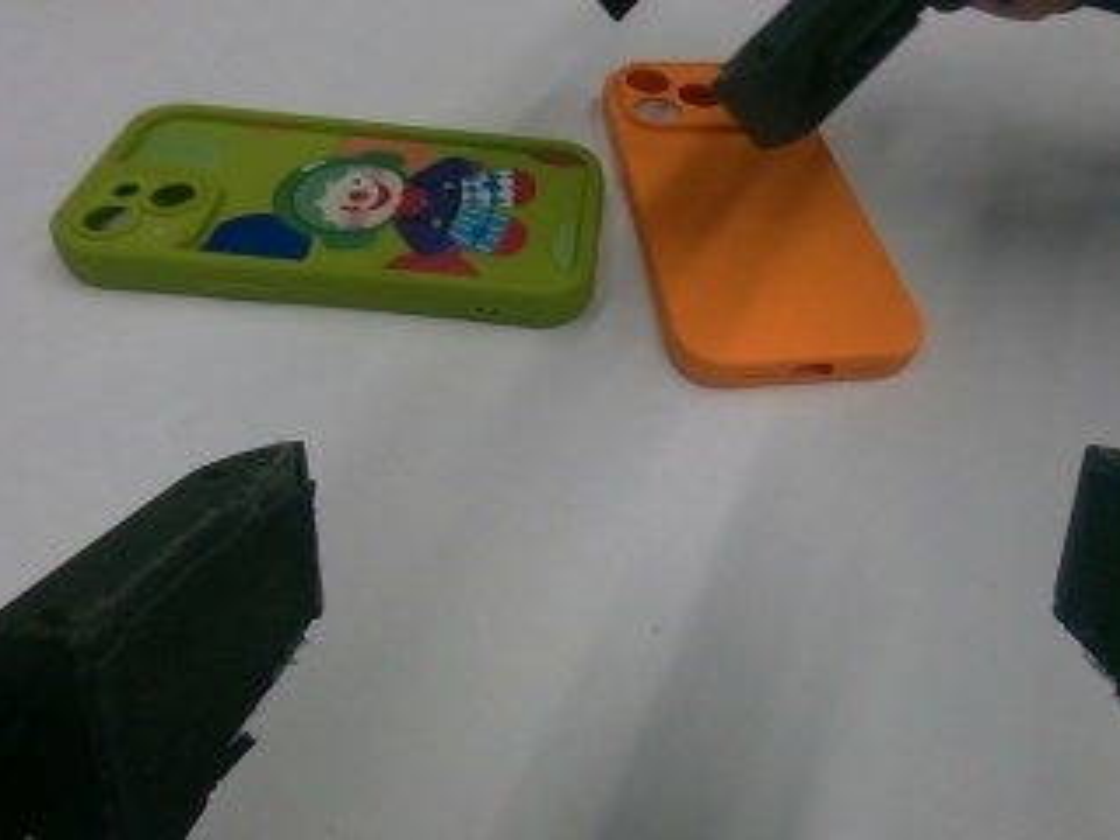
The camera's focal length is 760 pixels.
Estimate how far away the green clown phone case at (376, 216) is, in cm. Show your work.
True size ~ 14.9 cm
Edges: (78, 189), (597, 236)
Apparent size = sqrt((597 - 78)**2 + (236 - 189)**2) = 521 px
Distance from the camera = focal length * true size / apparent size = 760 * 14.9 / 521 = 21.7 cm
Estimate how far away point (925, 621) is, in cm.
17.0
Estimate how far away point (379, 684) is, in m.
0.15
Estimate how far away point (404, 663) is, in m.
0.15
